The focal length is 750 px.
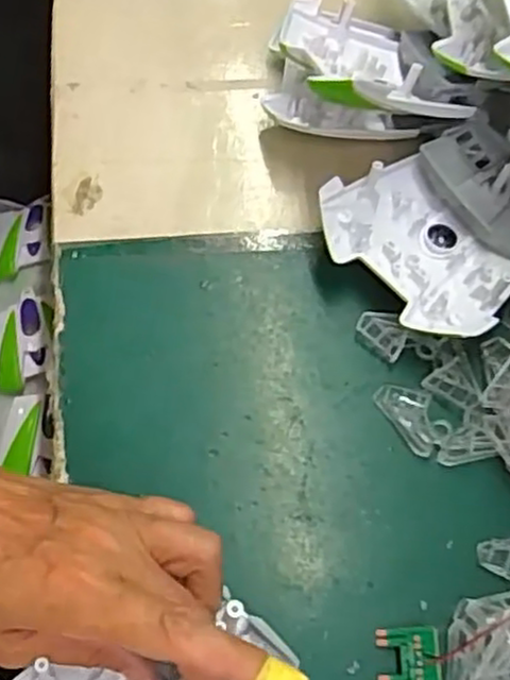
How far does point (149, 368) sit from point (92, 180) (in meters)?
0.12

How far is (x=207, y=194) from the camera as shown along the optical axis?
0.41 meters

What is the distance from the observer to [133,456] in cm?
35.1

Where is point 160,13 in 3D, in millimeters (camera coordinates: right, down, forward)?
(-60, -208, 474)

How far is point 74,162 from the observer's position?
41.7 centimetres

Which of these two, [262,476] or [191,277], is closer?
[262,476]

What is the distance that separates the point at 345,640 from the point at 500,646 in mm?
62

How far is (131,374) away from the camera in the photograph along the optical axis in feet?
1.21

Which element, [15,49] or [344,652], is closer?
[344,652]

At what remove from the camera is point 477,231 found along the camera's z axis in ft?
1.27

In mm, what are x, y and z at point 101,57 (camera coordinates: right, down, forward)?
(-93, -169, 445)

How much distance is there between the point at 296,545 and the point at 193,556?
67 millimetres

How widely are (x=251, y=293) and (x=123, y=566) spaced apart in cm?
16.6

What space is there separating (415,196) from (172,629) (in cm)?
25.0

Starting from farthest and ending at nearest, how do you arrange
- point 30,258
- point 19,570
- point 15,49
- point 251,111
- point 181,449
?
point 30,258 → point 15,49 → point 251,111 → point 181,449 → point 19,570

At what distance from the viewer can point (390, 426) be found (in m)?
0.36

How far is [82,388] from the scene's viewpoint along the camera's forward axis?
36.4 cm

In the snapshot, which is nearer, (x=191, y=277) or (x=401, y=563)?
(x=401, y=563)

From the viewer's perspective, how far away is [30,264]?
2.516ft

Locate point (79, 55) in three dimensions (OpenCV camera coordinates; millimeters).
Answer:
(-107, -171, 448)

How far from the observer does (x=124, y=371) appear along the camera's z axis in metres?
0.37

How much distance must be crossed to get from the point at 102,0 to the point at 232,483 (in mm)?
324

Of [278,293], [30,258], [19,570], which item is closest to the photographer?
[19,570]
